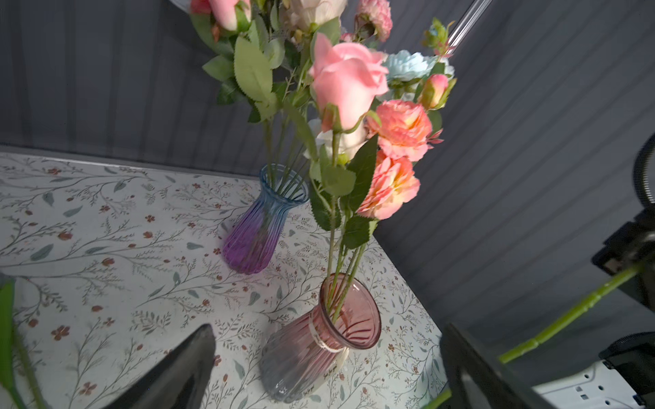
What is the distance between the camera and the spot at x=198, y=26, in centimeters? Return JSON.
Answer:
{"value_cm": 30.0}
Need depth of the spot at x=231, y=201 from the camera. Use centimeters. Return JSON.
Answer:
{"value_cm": 62.3}
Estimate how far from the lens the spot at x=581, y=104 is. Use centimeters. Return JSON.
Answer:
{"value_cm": 57.5}
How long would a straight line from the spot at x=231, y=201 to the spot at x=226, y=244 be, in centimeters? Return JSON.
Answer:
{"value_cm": 17.0}
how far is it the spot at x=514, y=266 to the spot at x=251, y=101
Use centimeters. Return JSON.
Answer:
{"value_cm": 78.7}
